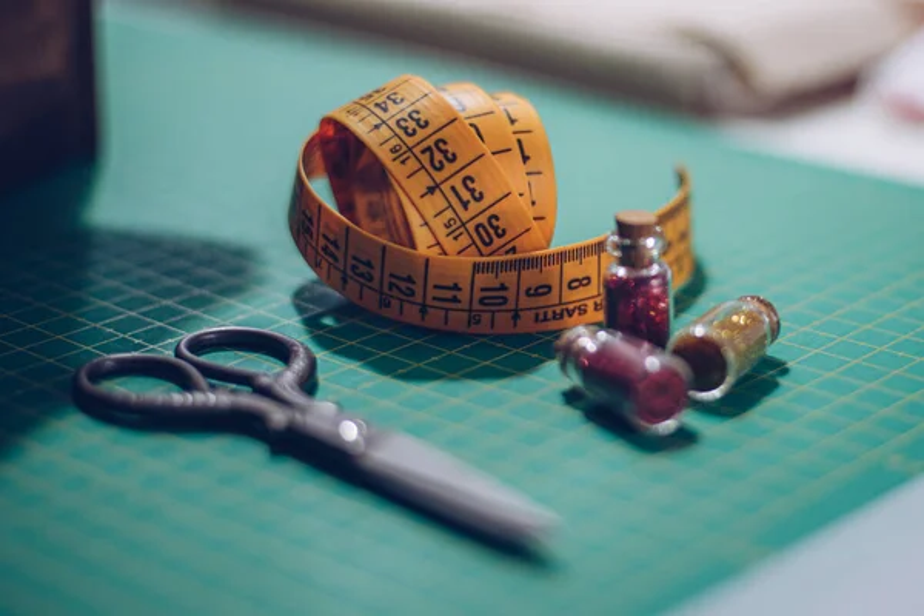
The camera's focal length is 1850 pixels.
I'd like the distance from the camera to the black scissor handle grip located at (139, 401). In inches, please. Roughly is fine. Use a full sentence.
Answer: The z-distance from the camera to the black scissor handle grip located at (139, 401) is 15 in.
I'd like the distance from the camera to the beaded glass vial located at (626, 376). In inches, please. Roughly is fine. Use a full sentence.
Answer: The z-distance from the camera to the beaded glass vial located at (626, 376) is 15 in.
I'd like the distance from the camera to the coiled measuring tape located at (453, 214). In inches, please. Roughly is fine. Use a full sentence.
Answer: The z-distance from the camera to the coiled measuring tape located at (453, 214) is 17 in.
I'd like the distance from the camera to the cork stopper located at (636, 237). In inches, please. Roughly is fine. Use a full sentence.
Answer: The z-distance from the camera to the cork stopper located at (636, 237) is 16 in.
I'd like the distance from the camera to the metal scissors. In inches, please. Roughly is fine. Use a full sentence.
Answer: The z-distance from the camera to the metal scissors is 15 in.
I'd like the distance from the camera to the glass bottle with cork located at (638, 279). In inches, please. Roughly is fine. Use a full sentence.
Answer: The z-distance from the camera to the glass bottle with cork located at (638, 279) is 16 in.
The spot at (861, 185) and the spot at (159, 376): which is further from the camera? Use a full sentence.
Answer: Given the spot at (861, 185) and the spot at (159, 376), the farther one from the lens is the spot at (861, 185).
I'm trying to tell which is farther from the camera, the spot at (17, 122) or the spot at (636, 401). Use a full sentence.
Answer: Between the spot at (17, 122) and the spot at (636, 401), the greater distance from the camera belongs to the spot at (17, 122).
